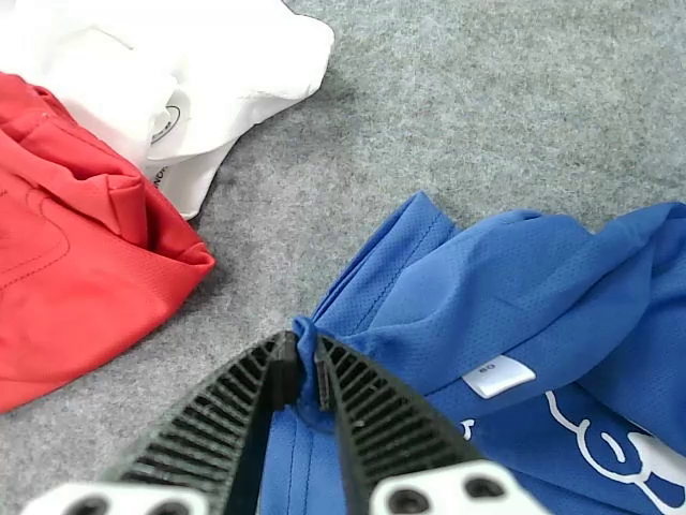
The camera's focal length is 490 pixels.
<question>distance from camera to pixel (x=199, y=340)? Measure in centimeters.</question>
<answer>22.0</answer>
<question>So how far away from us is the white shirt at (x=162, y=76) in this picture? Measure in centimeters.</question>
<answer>21.7</answer>
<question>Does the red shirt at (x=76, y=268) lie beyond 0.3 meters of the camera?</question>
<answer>No.</answer>
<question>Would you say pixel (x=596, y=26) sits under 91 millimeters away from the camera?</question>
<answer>No.</answer>
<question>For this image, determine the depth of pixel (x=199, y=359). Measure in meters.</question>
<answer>0.219</answer>
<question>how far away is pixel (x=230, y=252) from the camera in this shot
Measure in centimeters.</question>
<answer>22.5</answer>
